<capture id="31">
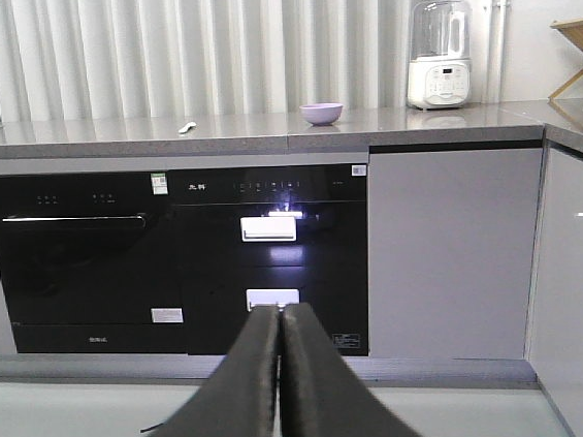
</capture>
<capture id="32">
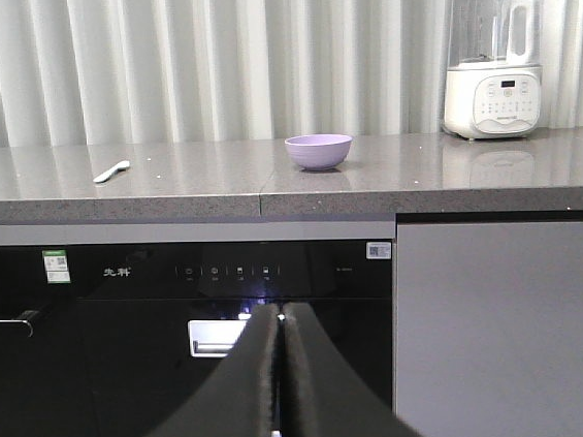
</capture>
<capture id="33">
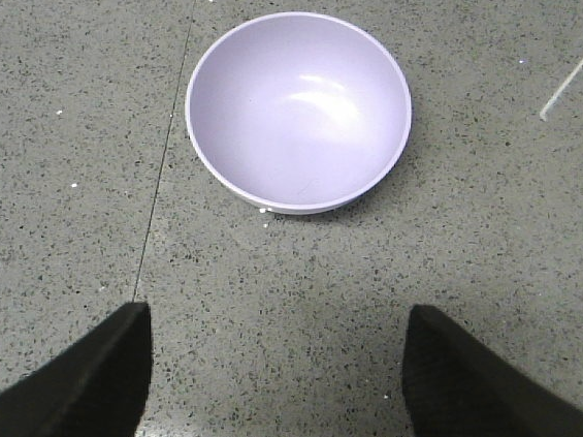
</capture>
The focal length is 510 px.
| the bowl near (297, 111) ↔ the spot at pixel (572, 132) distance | 0.20 m |
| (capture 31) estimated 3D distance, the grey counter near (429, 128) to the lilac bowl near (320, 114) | 0.32 m |
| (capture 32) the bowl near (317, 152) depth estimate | 0.96 m |
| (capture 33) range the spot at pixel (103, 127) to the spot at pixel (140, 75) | 0.05 m |
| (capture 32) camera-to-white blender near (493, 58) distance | 1.24 m |
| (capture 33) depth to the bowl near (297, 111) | 0.35 m |
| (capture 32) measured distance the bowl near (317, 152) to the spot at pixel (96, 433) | 0.72 m |
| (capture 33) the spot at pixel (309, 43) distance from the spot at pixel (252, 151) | 0.08 m |
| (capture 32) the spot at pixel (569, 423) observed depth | 0.94 m |
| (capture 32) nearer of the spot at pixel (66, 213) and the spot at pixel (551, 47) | the spot at pixel (66, 213) |
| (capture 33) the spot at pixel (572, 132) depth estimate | 0.37 m |
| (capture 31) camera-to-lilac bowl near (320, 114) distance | 1.53 m |
